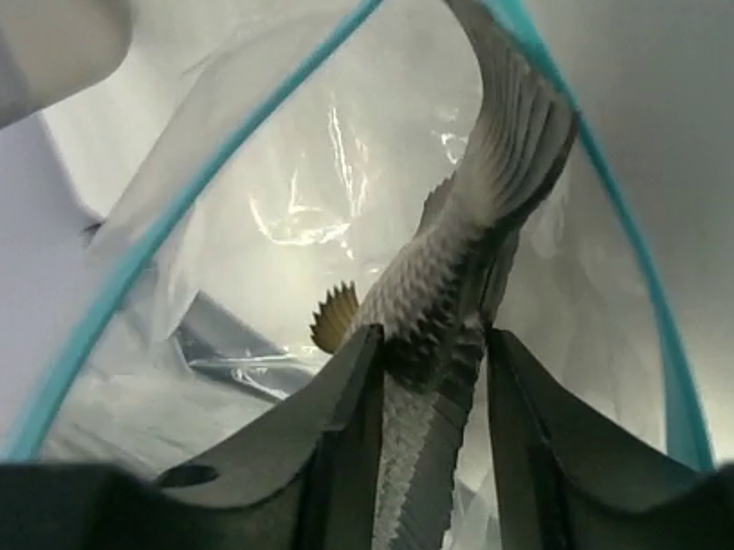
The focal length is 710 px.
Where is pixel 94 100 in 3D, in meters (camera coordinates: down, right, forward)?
(-0.104, -0.160, 0.432)

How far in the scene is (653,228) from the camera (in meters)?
0.136

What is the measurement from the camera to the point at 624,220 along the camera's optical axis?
0.139 meters

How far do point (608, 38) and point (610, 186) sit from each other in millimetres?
29

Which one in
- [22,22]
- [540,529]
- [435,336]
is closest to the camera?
[540,529]

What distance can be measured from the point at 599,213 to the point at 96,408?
0.388 meters

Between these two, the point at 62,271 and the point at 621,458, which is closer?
the point at 621,458

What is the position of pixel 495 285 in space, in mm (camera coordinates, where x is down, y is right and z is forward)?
(2, 26, 143)

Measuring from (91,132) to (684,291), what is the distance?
43.0cm

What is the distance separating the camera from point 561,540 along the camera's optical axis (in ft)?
0.201

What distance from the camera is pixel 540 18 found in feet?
0.447

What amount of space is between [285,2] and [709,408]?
16.1 cm

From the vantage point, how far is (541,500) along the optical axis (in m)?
0.071

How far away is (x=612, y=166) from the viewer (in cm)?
13.8

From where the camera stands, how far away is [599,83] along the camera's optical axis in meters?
0.131

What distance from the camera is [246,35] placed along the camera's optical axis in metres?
0.239

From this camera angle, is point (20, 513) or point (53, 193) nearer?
point (20, 513)

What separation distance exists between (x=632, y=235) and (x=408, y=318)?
0.160ft

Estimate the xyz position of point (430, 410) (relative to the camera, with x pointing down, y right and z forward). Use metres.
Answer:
(0.029, 0.014, 0.150)

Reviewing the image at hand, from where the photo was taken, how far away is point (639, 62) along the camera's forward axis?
122mm

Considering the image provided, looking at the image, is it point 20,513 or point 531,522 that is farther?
point 531,522

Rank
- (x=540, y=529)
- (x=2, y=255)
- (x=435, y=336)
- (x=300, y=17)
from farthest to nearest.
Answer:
1. (x=2, y=255)
2. (x=300, y=17)
3. (x=435, y=336)
4. (x=540, y=529)
